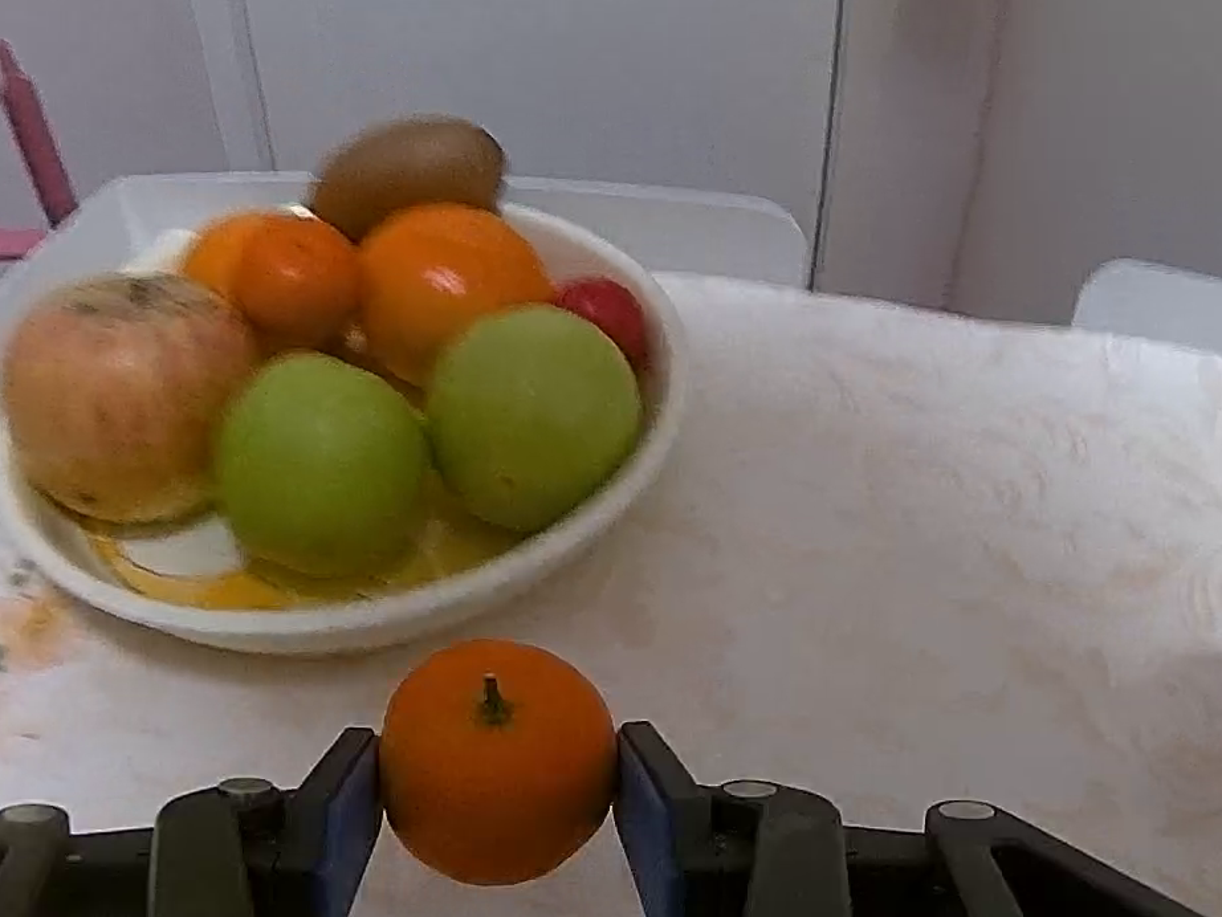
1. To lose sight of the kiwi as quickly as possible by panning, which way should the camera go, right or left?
right
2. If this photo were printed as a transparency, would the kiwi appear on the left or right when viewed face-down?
right
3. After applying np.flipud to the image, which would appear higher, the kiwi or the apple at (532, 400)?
the apple
